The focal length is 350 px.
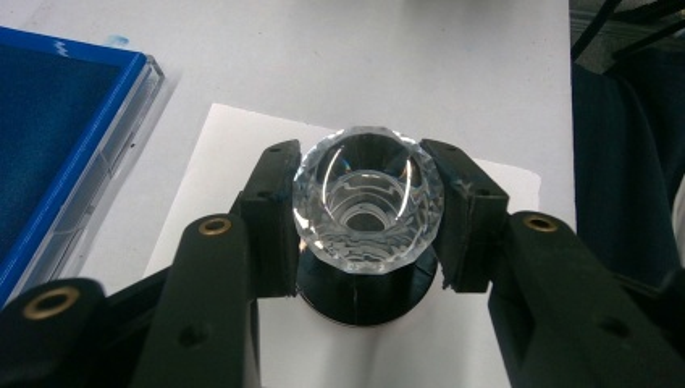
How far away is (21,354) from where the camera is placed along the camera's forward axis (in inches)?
1.89

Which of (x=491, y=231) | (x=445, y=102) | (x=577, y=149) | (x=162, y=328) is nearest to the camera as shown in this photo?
(x=162, y=328)

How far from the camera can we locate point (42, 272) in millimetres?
126

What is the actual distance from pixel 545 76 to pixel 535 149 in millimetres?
43

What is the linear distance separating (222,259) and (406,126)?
11.3cm

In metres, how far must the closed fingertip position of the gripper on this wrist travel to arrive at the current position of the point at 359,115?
0.062

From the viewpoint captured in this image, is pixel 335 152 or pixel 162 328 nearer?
pixel 162 328

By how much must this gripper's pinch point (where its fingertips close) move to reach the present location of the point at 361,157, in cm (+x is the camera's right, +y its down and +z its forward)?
(0.0, -0.6, -1.0)

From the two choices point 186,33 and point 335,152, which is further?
point 186,33

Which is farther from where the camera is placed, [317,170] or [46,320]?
[317,170]

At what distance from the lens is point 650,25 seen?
1072 millimetres

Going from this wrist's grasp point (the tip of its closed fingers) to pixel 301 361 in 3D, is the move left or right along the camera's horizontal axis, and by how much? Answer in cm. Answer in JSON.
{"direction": "left", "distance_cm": 1.9}

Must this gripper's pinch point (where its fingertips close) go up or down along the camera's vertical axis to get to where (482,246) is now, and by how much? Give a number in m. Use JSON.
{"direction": "down", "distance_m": 0.017}

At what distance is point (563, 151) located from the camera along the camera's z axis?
0.503ft

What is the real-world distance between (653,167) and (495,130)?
13.0 cm

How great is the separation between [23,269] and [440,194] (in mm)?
142

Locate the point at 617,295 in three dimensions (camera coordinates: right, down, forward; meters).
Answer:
(0.046, 0.017, 0.058)

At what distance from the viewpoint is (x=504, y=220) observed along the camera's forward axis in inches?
3.09

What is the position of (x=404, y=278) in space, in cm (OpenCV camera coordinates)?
(1.9, 2.6, 10.8)

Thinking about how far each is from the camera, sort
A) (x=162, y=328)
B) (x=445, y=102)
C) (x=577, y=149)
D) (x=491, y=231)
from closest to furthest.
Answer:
(x=162, y=328)
(x=491, y=231)
(x=445, y=102)
(x=577, y=149)

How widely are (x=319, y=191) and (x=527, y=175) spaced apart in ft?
0.334

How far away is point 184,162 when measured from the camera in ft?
0.499

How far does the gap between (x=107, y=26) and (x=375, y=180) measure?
0.594 feet

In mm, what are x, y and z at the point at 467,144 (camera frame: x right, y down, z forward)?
(55, -22, 155)

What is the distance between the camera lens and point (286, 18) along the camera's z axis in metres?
0.184

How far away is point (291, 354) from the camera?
12.3cm

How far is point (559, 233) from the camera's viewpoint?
2.88 inches
